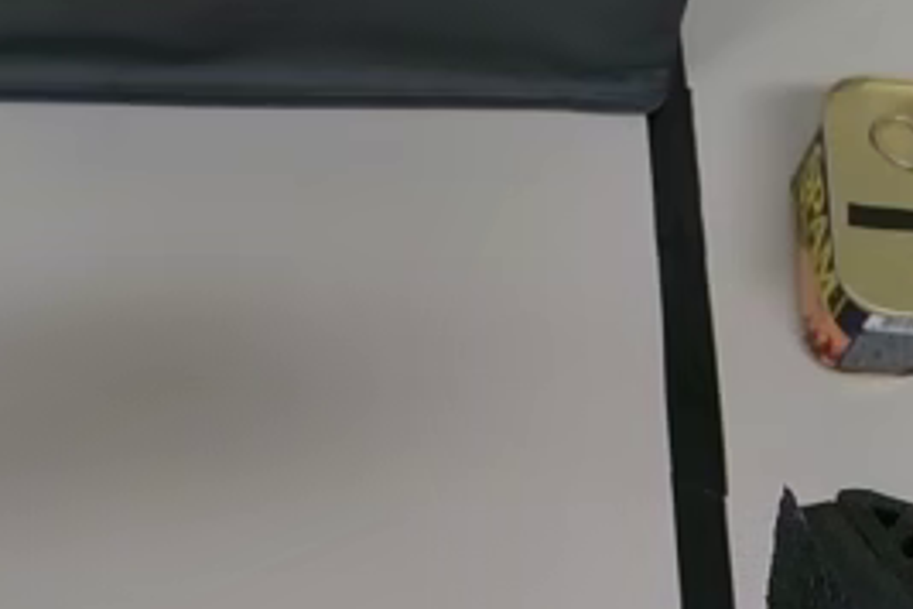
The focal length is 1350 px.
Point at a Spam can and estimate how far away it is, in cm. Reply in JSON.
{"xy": [887, 189], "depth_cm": 47.5}
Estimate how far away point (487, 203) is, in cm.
52.6
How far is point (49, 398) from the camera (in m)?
0.487
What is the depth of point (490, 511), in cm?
47.1
